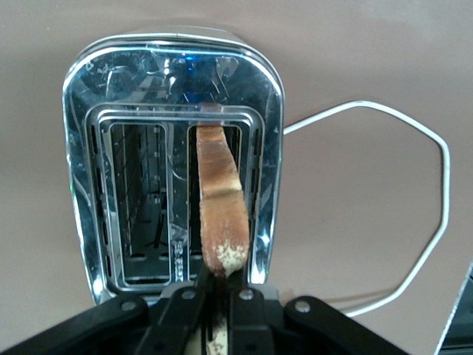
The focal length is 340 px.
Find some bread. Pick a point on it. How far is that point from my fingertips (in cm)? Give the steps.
Where the fingertips would meet: pixel (227, 269), depth ≈ 16.4 cm
Bread: pixel (222, 198), depth ≈ 14.3 cm
Forward = object depth − fingertip depth = 14.3 − 16.4 = -2.1 cm
Right of the fingertips ≈ -0.1 cm
Down from the fingertips ≈ -3.8 cm
Straight-line distance = √(forward² + right² + down²) = √((-2.1)² + (-0.1)² + (-3.8)²) = 4.3 cm
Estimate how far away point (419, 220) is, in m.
0.519
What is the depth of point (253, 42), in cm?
39.2
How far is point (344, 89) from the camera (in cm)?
42.7
